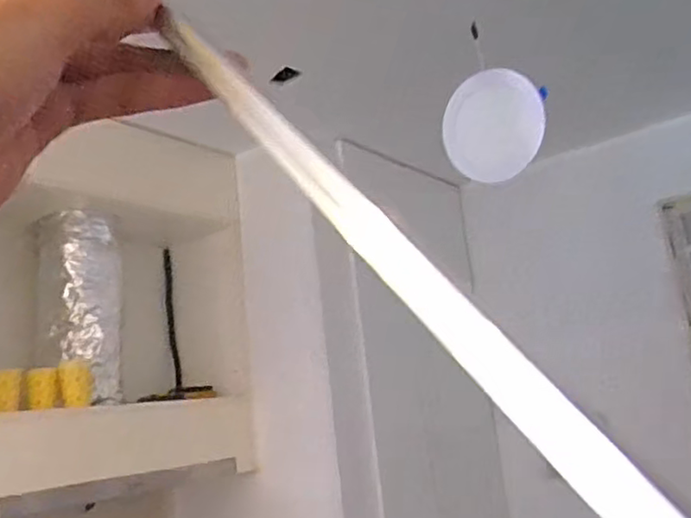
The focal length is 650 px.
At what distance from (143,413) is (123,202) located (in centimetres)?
81.8

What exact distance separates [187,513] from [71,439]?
19.44 inches

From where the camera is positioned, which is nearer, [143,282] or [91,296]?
[91,296]

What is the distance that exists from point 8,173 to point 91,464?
1349 millimetres

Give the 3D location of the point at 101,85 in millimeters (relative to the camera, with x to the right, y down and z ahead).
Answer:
(-85, -60, 225)

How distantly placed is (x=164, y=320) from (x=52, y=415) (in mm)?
705

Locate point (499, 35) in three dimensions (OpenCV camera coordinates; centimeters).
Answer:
(53.5, -77.5, 224.8)

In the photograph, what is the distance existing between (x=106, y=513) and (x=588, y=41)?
6.626ft

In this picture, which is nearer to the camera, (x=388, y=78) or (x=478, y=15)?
(x=388, y=78)

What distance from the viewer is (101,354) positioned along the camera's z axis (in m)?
1.595

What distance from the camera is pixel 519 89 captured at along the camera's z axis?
90.9cm

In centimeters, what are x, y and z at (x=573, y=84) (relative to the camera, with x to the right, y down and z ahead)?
(75.9, -58.3, 216.0)

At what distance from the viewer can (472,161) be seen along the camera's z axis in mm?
968

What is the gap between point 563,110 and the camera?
86.42 inches

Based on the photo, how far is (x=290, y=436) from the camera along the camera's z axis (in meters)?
1.698

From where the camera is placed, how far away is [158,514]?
1740 mm

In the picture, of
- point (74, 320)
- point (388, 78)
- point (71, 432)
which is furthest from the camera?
point (388, 78)

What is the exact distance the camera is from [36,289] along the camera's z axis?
5.457 ft

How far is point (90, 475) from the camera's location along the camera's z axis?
136.1cm

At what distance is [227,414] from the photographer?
1748 millimetres

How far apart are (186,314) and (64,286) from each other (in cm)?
45.3

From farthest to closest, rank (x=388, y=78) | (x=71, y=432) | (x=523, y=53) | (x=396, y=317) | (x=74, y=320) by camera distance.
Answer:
1. (x=396, y=317)
2. (x=523, y=53)
3. (x=388, y=78)
4. (x=74, y=320)
5. (x=71, y=432)

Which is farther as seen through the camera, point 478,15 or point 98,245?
point 478,15
